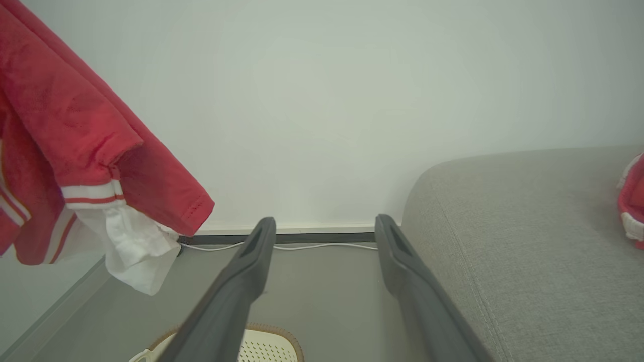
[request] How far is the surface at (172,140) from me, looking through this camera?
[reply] 27.7 in
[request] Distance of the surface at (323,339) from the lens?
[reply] 22.7 in
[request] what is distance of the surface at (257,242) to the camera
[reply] 3.7 in
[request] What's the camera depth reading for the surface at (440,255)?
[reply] 12.8 in
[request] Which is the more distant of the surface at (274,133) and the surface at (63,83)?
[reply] The surface at (274,133)
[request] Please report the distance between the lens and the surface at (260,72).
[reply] 22.5 in
